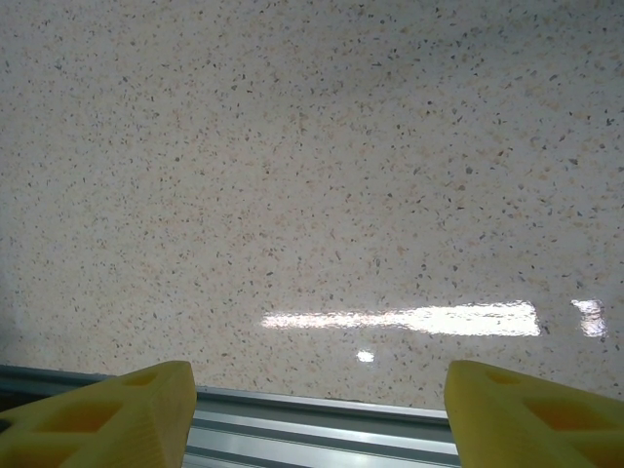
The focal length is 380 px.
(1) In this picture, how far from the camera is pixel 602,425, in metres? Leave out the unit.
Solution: 0.062
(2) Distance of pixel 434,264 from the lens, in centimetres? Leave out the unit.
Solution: 23.0
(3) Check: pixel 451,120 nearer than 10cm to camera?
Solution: no
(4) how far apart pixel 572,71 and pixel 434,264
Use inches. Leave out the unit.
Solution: 4.8
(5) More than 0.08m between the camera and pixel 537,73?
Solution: yes
